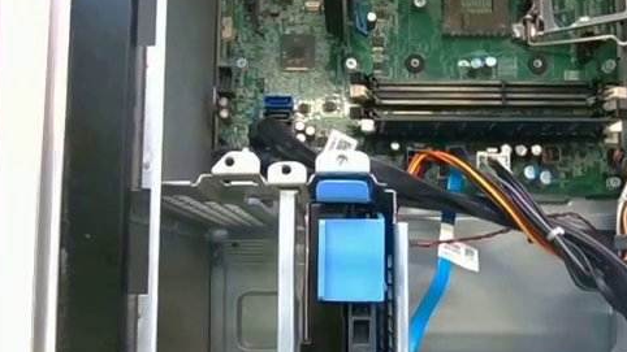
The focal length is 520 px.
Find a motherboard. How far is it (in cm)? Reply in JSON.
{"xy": [376, 35], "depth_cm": 31.4}
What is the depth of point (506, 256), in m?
0.322
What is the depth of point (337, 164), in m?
0.165
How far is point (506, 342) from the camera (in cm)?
31.8
